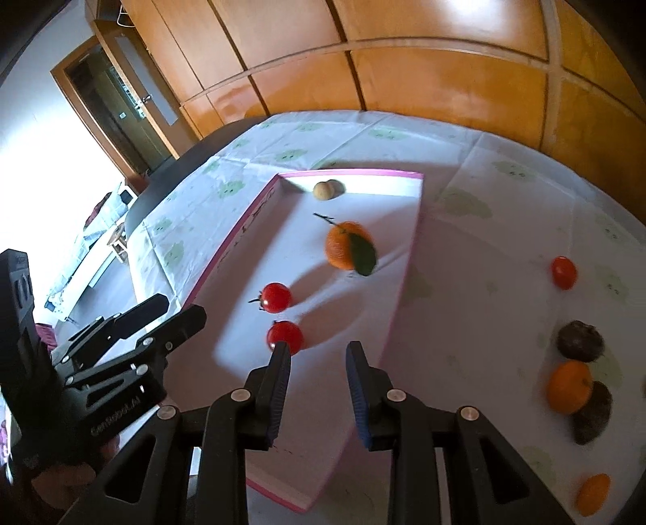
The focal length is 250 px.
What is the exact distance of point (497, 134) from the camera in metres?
0.278

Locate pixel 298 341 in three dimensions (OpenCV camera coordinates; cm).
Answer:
(-1.4, 4.2, 17.5)

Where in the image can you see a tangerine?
[570, 387]

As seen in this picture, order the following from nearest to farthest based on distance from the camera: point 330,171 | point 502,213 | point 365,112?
point 502,213 → point 330,171 → point 365,112

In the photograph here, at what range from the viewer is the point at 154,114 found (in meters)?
1.259

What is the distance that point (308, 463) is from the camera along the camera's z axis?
13.9 centimetres

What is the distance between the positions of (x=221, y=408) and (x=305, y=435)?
0.359ft

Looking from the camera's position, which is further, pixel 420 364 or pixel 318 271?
pixel 318 271

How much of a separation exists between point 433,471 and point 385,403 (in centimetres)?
3.0

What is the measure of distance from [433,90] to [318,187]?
0.301m

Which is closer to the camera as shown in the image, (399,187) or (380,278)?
(380,278)

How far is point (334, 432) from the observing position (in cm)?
14.8

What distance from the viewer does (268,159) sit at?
15.77 inches

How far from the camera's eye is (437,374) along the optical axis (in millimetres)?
151

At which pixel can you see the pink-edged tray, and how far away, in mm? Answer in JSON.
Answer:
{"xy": [363, 306], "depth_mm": 193}

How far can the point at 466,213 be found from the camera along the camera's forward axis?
21.2 centimetres

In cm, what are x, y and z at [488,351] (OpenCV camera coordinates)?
(12.4, 5.0, 14.6)

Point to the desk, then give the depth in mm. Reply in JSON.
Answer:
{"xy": [485, 226], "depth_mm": 199}

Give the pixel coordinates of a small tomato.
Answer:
[564, 273]

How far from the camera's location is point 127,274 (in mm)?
1495

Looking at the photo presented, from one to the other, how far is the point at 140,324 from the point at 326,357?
153 mm
